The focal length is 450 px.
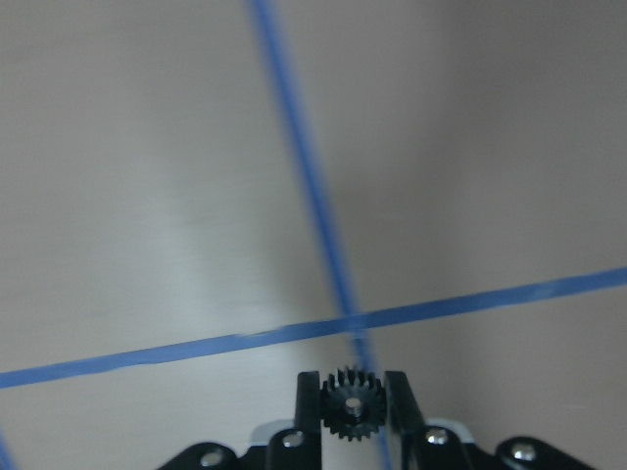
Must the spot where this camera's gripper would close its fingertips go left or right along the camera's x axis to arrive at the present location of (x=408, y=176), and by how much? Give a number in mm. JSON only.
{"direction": "right", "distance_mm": 34}

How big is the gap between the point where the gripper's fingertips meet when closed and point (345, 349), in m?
0.09

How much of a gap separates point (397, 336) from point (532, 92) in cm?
14.2

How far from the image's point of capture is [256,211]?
23.6 centimetres

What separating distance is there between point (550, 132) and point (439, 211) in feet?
0.21

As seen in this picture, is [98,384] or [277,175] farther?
[98,384]

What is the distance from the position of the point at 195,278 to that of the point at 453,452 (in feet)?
0.57

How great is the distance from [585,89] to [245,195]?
0.17 meters

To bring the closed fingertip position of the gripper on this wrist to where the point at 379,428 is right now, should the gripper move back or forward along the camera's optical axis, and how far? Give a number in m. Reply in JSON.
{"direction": "back", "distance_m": 0.038}

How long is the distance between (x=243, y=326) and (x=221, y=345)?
1.7 cm

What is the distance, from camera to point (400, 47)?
0.21 m

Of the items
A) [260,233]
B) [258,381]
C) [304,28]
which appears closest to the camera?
[304,28]

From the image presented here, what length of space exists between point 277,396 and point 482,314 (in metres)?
0.12

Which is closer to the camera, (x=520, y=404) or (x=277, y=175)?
(x=277, y=175)

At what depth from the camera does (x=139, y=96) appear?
224mm

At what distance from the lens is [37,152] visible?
23.2cm

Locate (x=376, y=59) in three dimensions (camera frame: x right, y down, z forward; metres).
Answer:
(0.029, -0.085, 0.216)

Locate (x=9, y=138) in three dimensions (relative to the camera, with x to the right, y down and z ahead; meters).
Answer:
(-0.156, -0.050, 0.230)

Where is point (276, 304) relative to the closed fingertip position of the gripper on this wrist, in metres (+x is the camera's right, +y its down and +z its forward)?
(-0.034, -0.021, 0.088)

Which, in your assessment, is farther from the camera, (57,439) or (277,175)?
(57,439)

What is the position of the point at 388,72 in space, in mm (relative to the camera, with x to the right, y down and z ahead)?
(35, -79, 218)

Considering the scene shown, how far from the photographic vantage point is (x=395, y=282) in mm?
243

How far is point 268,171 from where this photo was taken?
231mm

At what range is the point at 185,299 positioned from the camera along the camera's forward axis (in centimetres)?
24.9

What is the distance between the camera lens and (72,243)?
9.57 inches

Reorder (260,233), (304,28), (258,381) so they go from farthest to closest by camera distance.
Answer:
(258,381)
(260,233)
(304,28)

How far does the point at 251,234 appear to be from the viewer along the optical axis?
0.24 meters
